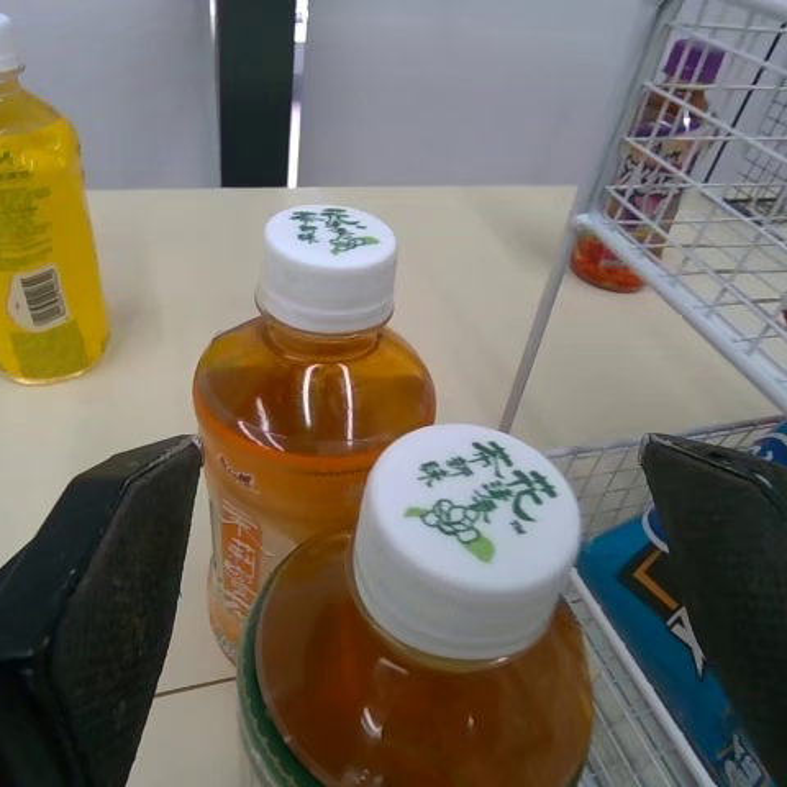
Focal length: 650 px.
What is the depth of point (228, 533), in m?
0.170
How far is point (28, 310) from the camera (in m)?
0.287
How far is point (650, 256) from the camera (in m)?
0.163
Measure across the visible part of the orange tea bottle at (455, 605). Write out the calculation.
Physical size ≈ 5.3 cm
Edge pixels: (256, 605), (566, 605)
Size in the image = 566 - 256 = 310 px
